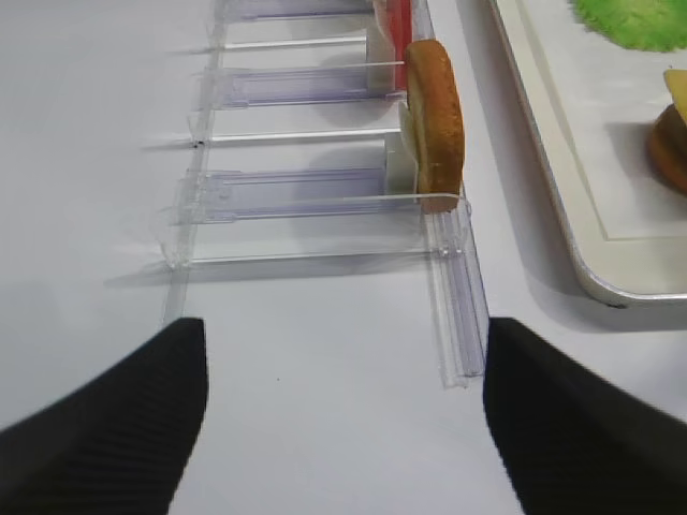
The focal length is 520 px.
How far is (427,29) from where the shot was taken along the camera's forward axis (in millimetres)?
480

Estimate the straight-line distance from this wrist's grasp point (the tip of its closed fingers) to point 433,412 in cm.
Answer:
20.3

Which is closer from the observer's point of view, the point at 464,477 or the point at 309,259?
the point at 464,477

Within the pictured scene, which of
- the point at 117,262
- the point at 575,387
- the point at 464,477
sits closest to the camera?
the point at 575,387

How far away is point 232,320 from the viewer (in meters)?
0.34

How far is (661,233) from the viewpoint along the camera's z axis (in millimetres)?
360

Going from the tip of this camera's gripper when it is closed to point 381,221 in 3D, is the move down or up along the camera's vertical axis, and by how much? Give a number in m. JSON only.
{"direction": "up", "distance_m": 0.036}

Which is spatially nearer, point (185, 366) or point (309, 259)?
point (185, 366)

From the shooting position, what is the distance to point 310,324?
338 mm

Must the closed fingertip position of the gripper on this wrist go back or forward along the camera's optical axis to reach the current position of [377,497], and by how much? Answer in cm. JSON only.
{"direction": "forward", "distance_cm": 16.0}

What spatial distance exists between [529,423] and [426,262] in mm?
263

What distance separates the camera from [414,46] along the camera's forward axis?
0.31 metres

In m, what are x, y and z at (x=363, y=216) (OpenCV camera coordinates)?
(0.014, -0.012, 0.381)

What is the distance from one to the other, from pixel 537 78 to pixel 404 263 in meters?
0.21

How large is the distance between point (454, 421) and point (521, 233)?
0.14 m

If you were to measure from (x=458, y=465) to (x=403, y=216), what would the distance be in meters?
0.17

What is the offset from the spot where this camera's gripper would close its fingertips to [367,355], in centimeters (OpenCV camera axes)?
(1.3, 4.8, 20.3)

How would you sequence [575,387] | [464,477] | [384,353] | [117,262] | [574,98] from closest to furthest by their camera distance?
[575,387], [464,477], [384,353], [117,262], [574,98]

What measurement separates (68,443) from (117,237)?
1.127ft

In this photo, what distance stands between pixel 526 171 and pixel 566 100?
77 mm

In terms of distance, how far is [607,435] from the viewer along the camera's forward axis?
0.235 ft

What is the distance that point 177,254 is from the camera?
0.37 metres

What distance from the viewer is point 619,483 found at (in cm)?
6.8

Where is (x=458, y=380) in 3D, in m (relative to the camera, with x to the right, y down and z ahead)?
(0.068, 0.087, 0.313)

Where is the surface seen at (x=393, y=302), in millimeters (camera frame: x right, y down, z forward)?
(32, 45, 344)

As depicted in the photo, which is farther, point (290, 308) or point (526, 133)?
point (526, 133)

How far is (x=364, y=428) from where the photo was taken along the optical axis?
301 millimetres
